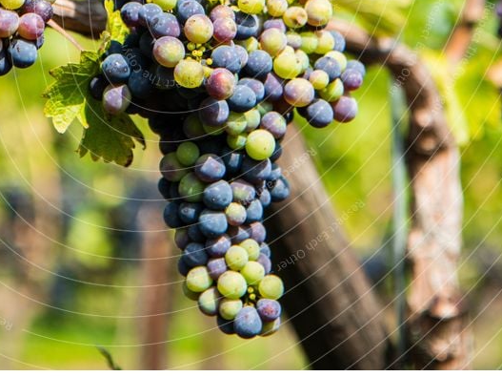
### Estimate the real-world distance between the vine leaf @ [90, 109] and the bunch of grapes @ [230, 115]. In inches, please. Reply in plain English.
The estimated distance from the bunch of grapes @ [230, 115] to the vine leaf @ [90, 109] is 2.7 inches.

